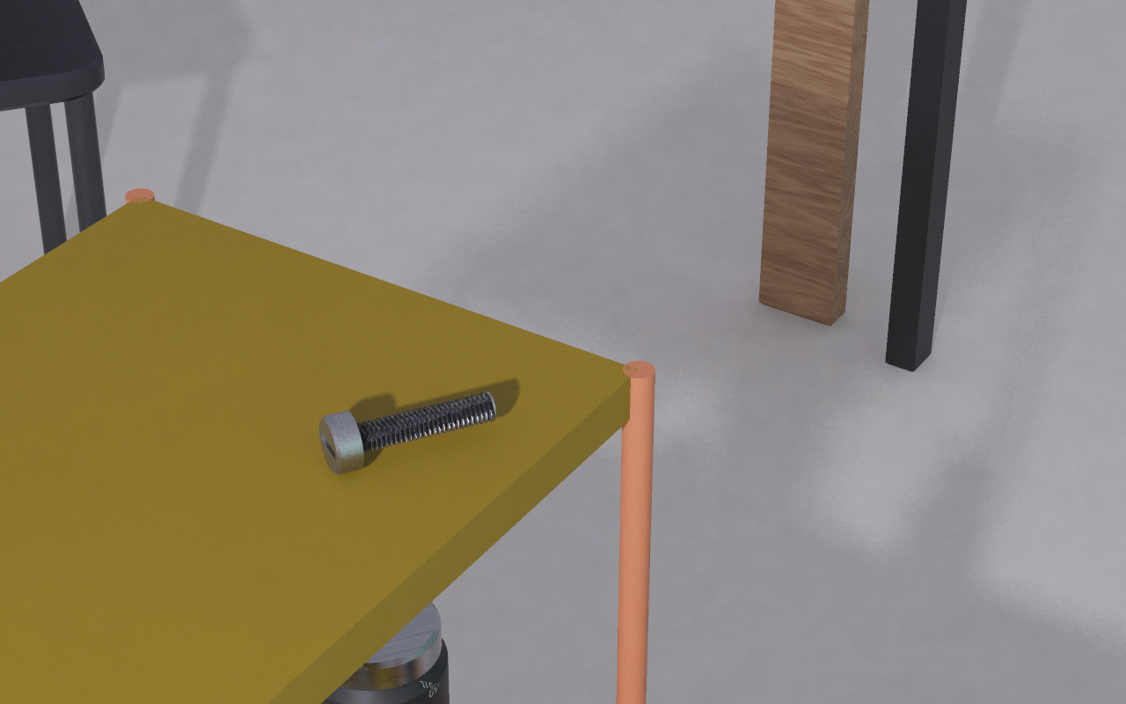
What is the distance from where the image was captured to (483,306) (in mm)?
2797

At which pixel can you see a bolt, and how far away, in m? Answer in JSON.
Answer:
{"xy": [397, 429], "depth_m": 0.761}

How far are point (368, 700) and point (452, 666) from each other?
1.272 metres

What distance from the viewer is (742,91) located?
3253 mm

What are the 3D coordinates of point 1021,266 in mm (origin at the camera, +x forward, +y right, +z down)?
(2877, 541, -101)

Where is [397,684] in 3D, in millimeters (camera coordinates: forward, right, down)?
(1002, -68, 137)

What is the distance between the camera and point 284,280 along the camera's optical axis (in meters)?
0.858

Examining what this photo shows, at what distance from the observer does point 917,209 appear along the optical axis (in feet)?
8.452

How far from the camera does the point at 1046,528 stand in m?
2.448

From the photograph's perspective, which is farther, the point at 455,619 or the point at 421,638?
the point at 455,619

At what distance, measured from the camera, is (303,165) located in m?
3.079

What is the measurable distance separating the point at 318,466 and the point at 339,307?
94mm

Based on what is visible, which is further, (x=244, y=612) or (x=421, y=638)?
(x=421, y=638)

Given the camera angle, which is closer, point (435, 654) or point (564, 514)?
point (435, 654)

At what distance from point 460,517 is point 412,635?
0.915ft

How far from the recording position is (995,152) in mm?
3113

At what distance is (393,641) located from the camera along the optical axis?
3.304 ft
